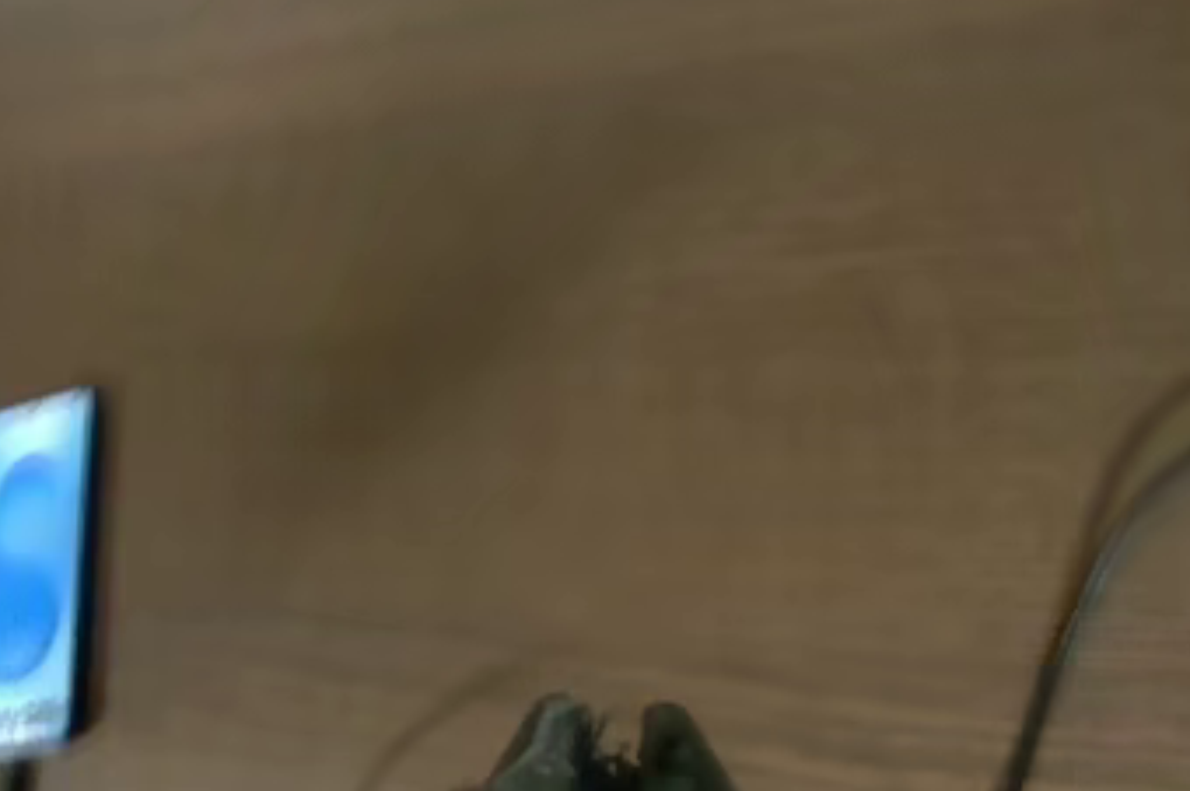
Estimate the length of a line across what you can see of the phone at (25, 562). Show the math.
Actual size ≈ 16.0 cm
Edges: (17, 757), (33, 400)
Size in pixels = √((33 − 17)² + (757 − 400)²) = 357 px
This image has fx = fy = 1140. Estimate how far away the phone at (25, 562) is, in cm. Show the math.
Depth = focal length × actual size / size in pixels = 1140 × 16.0 / 357 = 51.1 cm
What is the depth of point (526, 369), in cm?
44.8
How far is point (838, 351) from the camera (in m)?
0.402
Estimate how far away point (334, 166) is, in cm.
52.1
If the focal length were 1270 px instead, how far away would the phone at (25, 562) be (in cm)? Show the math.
Depth = focal length × actual size / size in pixels = 1270 × 16.0 / 357 = 56.9 cm
